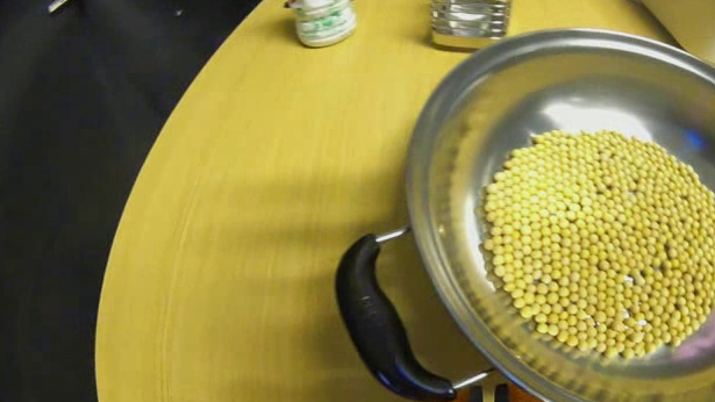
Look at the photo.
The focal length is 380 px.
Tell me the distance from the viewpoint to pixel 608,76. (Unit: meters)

0.208 meters.

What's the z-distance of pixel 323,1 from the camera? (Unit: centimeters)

33.2 centimeters.

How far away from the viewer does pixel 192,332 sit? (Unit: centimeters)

22.4 centimeters.

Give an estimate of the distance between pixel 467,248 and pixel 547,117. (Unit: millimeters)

125 millimeters.

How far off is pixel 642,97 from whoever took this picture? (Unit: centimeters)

20.6 centimeters.

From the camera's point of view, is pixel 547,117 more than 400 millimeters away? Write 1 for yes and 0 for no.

0

